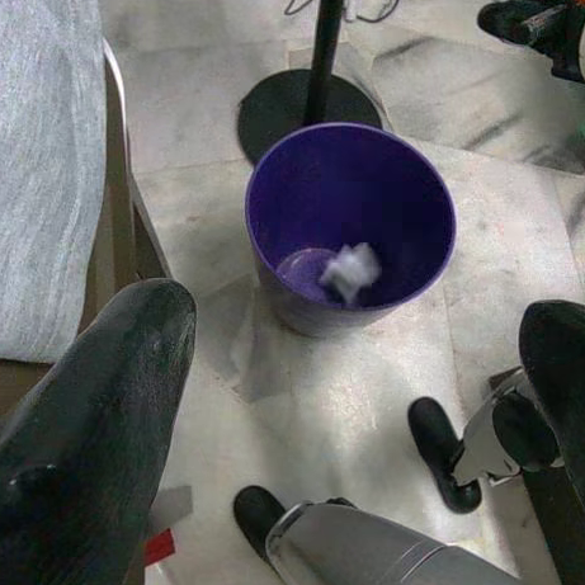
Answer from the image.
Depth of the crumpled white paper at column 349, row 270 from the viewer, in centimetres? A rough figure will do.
About 85 centimetres.
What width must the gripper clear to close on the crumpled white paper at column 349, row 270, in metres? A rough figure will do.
About 0.09 metres.
